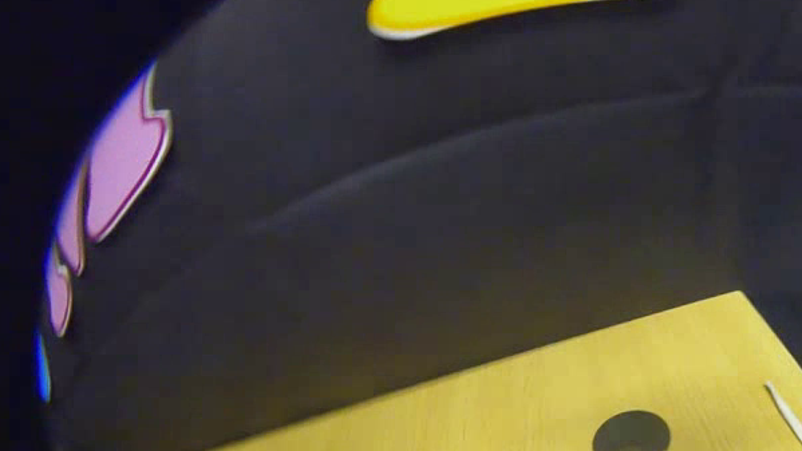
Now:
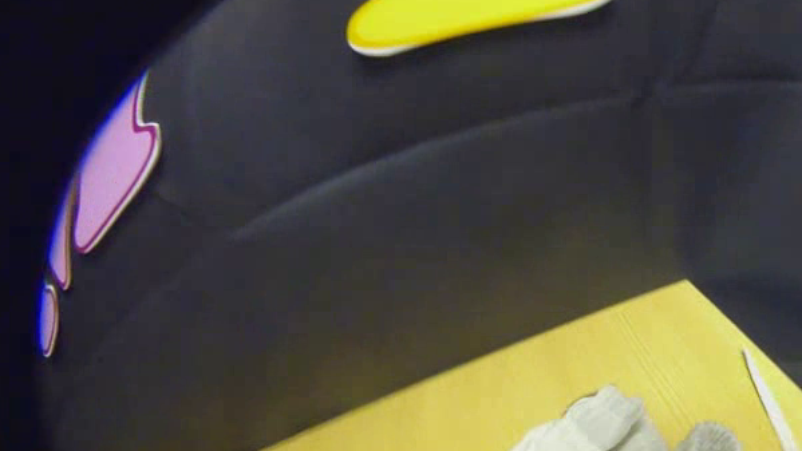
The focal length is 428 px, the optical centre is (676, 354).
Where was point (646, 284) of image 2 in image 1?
[696, 292]
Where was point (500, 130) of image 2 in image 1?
[545, 124]
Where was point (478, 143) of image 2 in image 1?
[520, 138]
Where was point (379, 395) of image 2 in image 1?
[407, 385]
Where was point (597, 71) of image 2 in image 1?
[659, 63]
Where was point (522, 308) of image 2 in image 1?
[562, 311]
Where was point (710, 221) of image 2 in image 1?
[771, 233]
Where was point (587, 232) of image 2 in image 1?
[637, 238]
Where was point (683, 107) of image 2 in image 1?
[754, 109]
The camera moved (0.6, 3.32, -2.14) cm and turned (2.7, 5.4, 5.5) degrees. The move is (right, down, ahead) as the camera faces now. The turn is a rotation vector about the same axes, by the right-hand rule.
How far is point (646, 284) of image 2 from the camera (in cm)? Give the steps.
Match in image 1: (696, 292)
Lens distortion: too large to triangulate
Estimated depth ≈ 40.8 cm
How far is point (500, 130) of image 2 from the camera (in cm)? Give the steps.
Match in image 1: (545, 124)
Lens distortion: too large to triangulate
Estimated depth ≈ 22.5 cm
